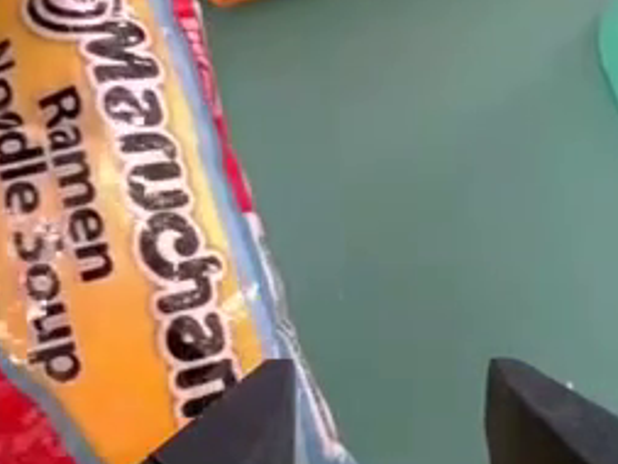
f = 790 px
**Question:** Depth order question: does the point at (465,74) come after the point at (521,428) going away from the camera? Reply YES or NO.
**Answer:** YES.

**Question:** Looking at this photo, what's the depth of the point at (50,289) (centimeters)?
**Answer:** 13.8 cm.

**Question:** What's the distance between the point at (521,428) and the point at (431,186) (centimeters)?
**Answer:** 11.8 cm.

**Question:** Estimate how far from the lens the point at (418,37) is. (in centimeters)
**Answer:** 21.4 cm.

